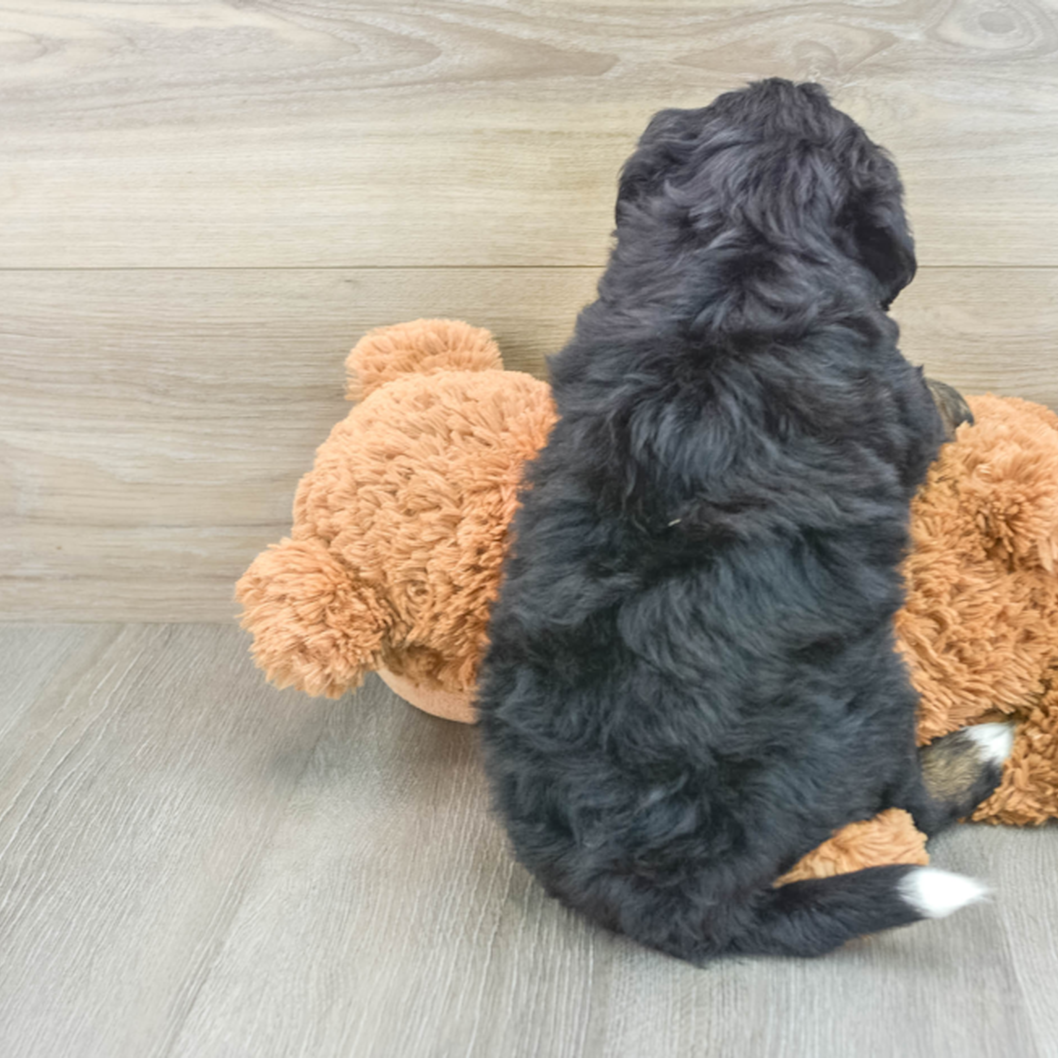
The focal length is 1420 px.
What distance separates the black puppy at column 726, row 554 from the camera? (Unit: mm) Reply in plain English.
The z-distance from the camera to the black puppy at column 726, row 554 is 464 millimeters.
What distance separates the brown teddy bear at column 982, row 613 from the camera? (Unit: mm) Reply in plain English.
The z-distance from the camera to the brown teddy bear at column 982, row 613 is 532 millimeters.
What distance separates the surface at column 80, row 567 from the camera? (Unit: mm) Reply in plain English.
The z-distance from the camera to the surface at column 80, row 567 is 718 millimeters.
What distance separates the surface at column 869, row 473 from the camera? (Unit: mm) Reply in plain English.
The z-distance from the camera to the surface at column 869, row 473 is 472 millimeters.
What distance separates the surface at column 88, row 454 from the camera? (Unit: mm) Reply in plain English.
The z-distance from the camera to the surface at column 88, row 454 is 688 millimeters.
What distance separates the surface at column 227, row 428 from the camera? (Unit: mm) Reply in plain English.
The z-distance from the camera to the surface at column 227, row 428 is 676 millimeters.
